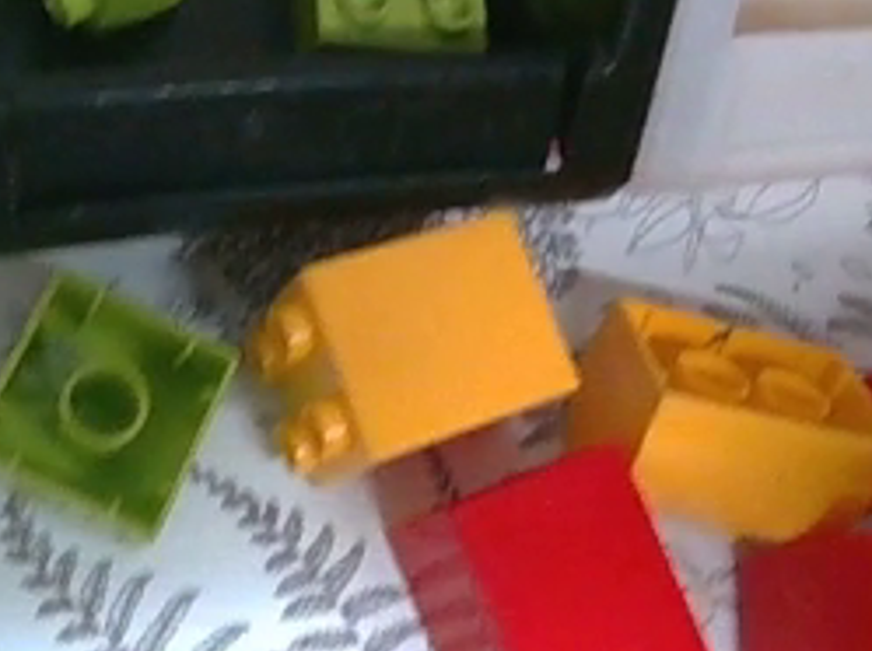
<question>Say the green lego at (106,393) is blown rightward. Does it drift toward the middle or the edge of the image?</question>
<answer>The middle</answer>
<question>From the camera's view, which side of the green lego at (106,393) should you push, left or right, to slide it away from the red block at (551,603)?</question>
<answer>Right</answer>
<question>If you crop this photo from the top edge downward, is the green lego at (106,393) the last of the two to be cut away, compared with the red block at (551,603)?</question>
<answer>No</answer>
